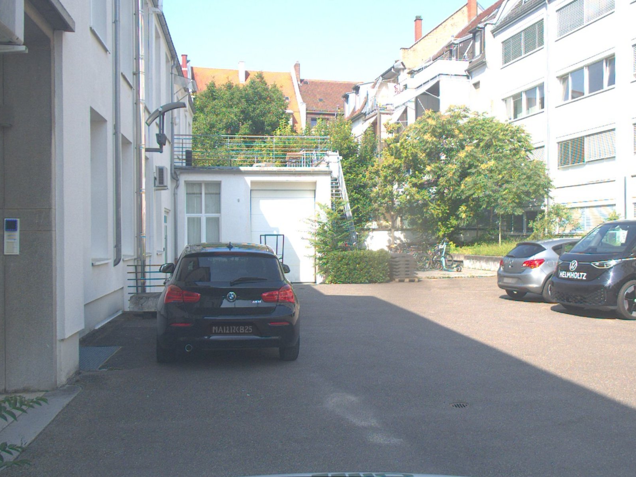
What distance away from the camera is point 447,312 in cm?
1325

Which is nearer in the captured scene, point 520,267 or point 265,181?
point 520,267

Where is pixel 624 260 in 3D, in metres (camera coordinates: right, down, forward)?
(5.86, 0.40, 12.20)

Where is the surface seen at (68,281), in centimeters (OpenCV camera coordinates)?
(-252, 41, 652)

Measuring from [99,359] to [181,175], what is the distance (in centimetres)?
1563

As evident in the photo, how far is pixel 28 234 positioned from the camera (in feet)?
20.6

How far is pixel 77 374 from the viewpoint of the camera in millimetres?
6913

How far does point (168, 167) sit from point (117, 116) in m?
9.75

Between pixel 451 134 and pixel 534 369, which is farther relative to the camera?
pixel 451 134

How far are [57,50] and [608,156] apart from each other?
2609 cm

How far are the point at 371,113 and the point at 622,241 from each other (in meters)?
40.5

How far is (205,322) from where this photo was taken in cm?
736

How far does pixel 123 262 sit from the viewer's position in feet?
42.6

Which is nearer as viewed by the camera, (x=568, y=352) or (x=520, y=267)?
(x=568, y=352)

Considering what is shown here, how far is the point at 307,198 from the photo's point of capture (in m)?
24.4

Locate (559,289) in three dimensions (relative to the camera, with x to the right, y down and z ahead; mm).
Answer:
(4952, 1005, 13115)

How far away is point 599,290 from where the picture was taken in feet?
40.2

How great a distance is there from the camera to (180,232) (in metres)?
23.1

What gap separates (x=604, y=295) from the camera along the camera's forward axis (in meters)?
12.2

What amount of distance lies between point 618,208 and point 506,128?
6796 millimetres

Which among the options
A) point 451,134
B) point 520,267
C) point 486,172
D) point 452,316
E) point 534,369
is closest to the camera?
point 534,369

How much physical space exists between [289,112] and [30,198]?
62.1 m

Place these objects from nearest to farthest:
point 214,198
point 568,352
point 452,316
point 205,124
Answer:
point 568,352 < point 452,316 < point 214,198 < point 205,124
